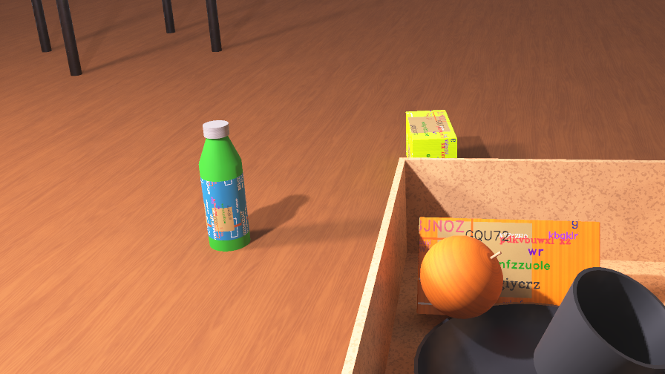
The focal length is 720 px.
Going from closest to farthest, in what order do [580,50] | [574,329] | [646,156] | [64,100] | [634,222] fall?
1. [574,329]
2. [634,222]
3. [646,156]
4. [64,100]
5. [580,50]

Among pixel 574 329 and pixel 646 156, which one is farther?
pixel 646 156

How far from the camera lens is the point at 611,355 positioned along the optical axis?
0.48m

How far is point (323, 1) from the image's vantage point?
2718mm

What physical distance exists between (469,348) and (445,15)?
1.81 meters

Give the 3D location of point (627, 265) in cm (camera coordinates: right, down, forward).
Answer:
(32.4, 8.6, 79.5)

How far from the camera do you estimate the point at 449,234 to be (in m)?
0.70

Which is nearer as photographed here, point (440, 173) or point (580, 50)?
point (440, 173)

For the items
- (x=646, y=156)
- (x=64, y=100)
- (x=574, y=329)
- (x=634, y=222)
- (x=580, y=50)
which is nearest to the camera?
(x=574, y=329)

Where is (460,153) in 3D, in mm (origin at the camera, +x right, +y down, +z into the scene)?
(203, -52, 1151)

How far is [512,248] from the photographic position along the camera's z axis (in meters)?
0.69

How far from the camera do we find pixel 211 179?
0.85 m

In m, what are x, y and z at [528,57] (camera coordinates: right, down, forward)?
(0.465, -0.308, 1.723)

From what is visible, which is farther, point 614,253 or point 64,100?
point 64,100

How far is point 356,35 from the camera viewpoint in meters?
2.09

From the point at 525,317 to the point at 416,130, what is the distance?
0.44 meters

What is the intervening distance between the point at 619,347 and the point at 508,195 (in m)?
0.27

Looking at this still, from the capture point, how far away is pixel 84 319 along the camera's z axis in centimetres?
76.1

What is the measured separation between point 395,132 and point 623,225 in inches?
21.17

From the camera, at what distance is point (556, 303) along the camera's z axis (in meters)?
0.68

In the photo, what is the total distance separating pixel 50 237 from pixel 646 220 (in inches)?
28.73

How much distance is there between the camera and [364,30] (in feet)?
7.04

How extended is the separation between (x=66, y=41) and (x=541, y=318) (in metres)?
1.49
